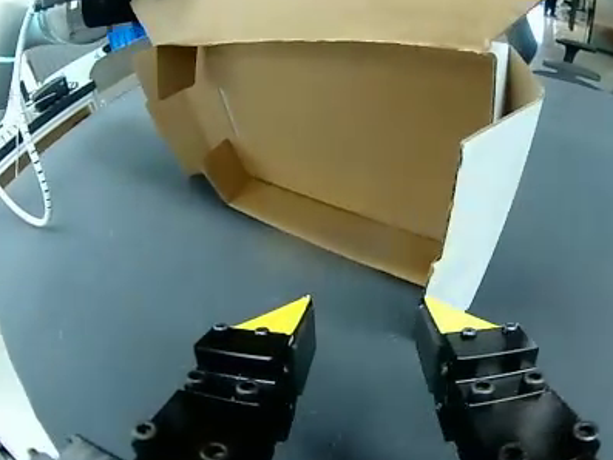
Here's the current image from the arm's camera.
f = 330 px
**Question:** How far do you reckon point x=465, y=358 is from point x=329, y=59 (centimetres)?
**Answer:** My estimate is 14.7 centimetres.

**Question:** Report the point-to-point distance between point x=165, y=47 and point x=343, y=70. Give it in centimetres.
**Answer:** Around 12.6 centimetres.

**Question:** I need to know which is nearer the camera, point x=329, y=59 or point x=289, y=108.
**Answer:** Point x=329, y=59 is closer.

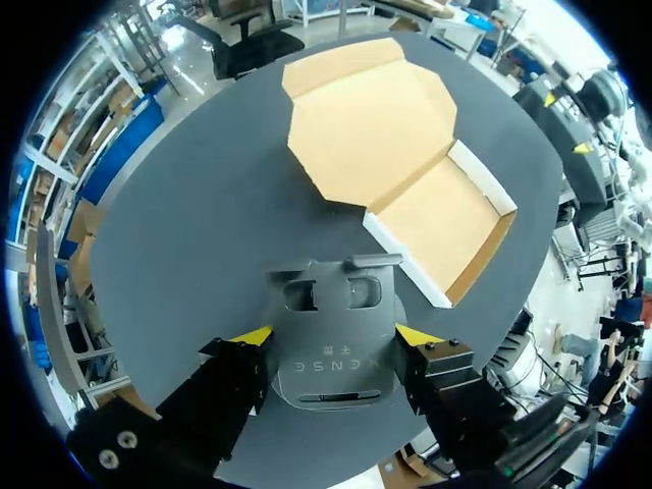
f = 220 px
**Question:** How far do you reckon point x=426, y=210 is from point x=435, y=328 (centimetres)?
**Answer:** My estimate is 15.9 centimetres.

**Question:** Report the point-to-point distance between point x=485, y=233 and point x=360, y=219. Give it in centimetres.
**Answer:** Around 19.9 centimetres.

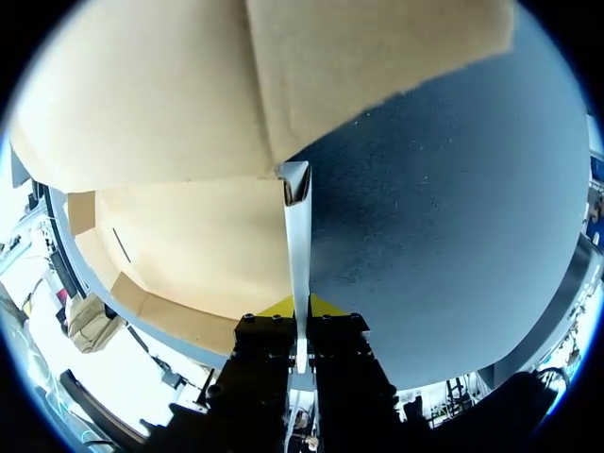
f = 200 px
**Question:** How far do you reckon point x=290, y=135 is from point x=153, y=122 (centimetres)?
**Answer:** My estimate is 8.7 centimetres.

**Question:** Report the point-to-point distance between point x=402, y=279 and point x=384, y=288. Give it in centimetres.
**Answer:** Around 1.4 centimetres.

